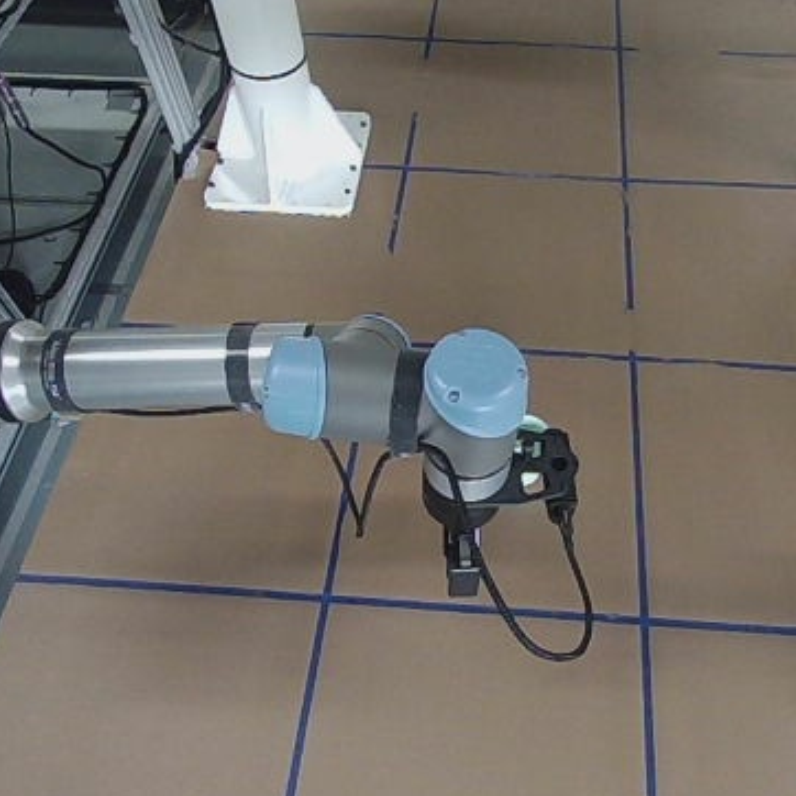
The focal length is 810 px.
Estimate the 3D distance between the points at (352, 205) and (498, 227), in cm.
25.8
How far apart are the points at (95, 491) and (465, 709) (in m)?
0.578
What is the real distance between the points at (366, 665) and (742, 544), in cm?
50.7
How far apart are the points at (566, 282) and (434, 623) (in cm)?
59.0
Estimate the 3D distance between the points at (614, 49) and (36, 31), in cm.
265.4
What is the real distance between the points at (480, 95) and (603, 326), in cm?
61.6
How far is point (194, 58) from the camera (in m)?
1.340
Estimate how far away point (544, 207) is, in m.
1.423
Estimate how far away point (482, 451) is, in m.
0.611
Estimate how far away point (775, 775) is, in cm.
90.8
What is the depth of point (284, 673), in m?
0.973
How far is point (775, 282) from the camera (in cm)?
133.0
